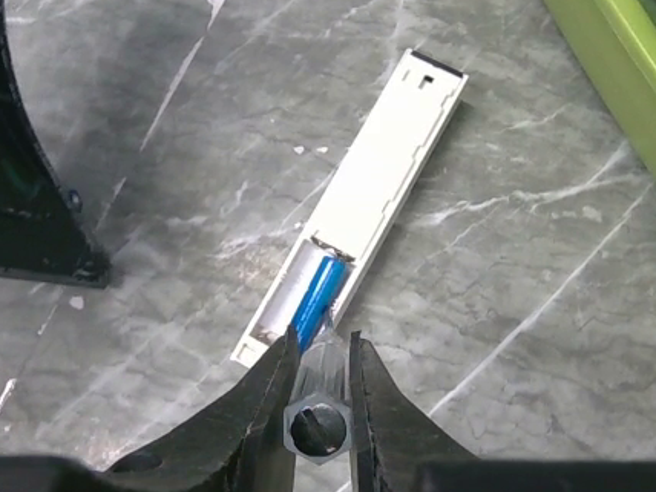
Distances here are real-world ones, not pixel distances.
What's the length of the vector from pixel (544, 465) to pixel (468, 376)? 22.3 centimeters.
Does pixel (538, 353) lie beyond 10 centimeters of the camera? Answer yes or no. Yes.
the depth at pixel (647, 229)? 25.5 centimeters.
